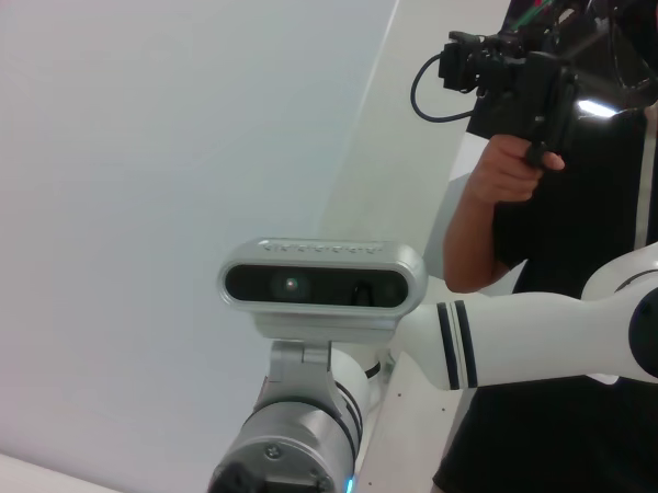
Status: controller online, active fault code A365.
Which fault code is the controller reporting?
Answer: A365
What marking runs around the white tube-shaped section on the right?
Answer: Two dark parallel bands
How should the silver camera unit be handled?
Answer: Hold it by its casing and avoid touching the dark glass front.
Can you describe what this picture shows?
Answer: A silver camera module is mounted on a white robot arm in front of a pale wall, while someone in dark clothing holds a black handheld device with a cable.
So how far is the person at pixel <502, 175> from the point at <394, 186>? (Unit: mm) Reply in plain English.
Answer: The distance is about 732 millimeters.
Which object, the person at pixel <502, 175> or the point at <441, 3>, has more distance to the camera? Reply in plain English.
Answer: That would be the point at <441, 3>.
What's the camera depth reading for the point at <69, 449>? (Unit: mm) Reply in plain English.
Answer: The camera is 698 millimeters from the point at <69, 449>.
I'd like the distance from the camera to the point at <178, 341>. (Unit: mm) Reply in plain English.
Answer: It's roughly 703 millimeters from the lens.
